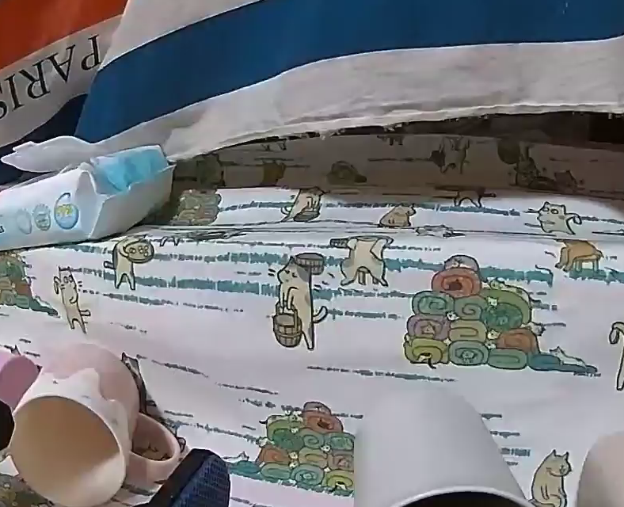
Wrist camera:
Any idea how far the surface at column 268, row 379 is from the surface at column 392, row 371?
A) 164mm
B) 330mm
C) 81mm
C
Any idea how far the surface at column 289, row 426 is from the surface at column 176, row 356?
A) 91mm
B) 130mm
A
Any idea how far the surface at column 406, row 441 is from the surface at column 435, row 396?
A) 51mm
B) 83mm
A
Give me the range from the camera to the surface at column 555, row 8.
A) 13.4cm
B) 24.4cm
B
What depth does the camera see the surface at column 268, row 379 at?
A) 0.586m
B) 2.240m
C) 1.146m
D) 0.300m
D
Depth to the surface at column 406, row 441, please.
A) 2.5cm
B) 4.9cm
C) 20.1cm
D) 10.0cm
C
